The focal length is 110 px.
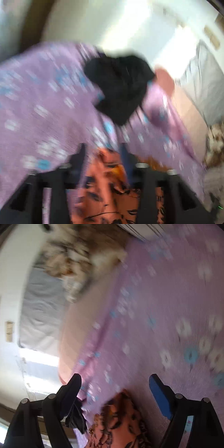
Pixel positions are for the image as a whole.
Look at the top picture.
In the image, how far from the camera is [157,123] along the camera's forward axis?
423 mm

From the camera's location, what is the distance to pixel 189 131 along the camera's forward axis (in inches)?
16.86

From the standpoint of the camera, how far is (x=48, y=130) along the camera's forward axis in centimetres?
17.6

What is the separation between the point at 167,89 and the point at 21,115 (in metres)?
0.52

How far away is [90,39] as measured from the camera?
1.951 feet

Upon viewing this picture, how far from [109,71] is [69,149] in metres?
0.24

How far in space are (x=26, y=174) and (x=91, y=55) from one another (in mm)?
501

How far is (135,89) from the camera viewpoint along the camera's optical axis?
1.218 ft

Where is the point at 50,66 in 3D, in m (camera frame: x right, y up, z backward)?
(-0.200, 0.157, -0.286)

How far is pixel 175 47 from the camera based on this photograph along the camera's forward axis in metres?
0.47

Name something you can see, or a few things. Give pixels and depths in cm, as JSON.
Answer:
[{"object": "orange garment", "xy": [111, 189], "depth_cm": 14.2}]

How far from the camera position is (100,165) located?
0.16 m

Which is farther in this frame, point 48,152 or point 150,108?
point 150,108

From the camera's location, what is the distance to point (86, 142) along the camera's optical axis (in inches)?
8.24

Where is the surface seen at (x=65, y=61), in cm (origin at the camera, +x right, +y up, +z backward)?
(-16.9, 19.5, -33.7)

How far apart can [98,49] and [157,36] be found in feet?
1.20

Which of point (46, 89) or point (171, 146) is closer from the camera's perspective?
point (46, 89)

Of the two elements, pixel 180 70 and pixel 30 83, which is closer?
pixel 30 83
